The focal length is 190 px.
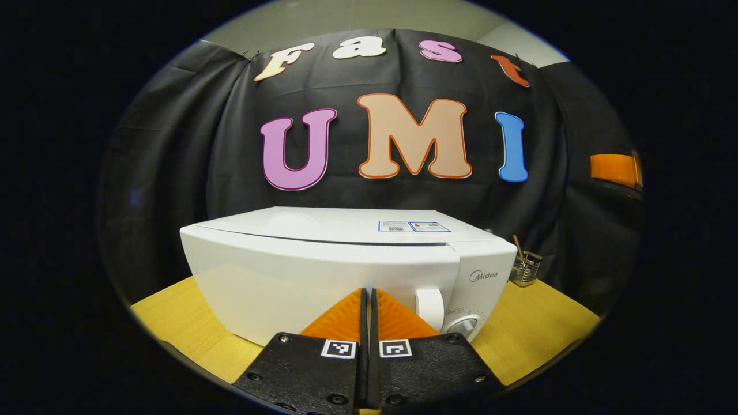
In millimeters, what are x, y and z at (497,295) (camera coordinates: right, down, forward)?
(142, 106, 145)

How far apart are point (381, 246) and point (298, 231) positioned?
9.6cm

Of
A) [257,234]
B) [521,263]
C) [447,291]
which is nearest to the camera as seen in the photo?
[447,291]

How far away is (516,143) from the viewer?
0.432 meters

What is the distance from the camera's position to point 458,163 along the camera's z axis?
47.5 cm

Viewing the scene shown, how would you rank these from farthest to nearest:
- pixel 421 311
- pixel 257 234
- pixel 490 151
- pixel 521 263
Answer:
pixel 490 151, pixel 521 263, pixel 257 234, pixel 421 311

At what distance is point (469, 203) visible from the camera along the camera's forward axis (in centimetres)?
49.9

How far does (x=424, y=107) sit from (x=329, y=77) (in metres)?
0.363

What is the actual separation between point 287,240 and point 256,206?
55.2 cm

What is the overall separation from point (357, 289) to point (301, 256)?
53 mm

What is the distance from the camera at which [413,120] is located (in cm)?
46.0

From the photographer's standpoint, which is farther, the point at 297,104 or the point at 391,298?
the point at 297,104

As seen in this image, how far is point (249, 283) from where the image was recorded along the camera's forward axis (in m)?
0.142

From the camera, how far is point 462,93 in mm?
432

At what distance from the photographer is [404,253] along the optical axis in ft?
0.460

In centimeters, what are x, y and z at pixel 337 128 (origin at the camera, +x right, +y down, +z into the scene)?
(-9.3, -28.3, 49.8)

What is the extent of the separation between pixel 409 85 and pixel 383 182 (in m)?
0.381

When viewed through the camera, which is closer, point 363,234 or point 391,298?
point 391,298

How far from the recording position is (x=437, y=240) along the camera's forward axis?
0.166 metres

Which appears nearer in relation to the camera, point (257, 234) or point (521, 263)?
point (257, 234)

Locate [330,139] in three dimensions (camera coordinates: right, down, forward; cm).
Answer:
(-11.4, -24.5, 50.7)

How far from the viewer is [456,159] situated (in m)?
0.473

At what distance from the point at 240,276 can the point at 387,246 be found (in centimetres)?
15.0
